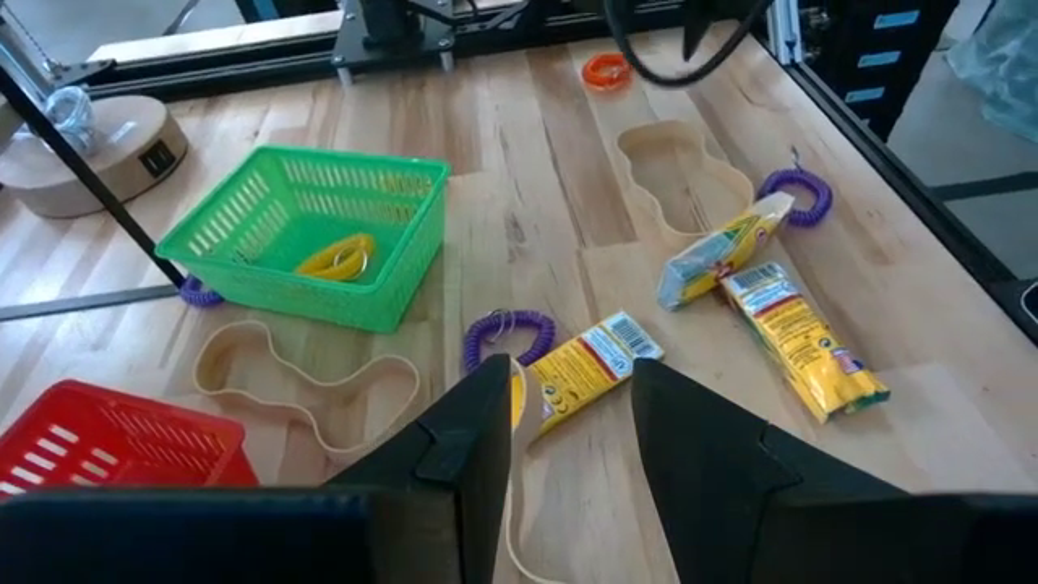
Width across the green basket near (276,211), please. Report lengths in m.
about 0.161 meters
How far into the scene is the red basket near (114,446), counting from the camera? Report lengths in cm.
about 26.9 centimeters
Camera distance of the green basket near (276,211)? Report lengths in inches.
about 15.2 inches
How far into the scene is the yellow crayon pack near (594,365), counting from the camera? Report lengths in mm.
about 279 millimeters
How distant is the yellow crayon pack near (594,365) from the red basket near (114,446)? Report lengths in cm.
about 25.3 centimeters
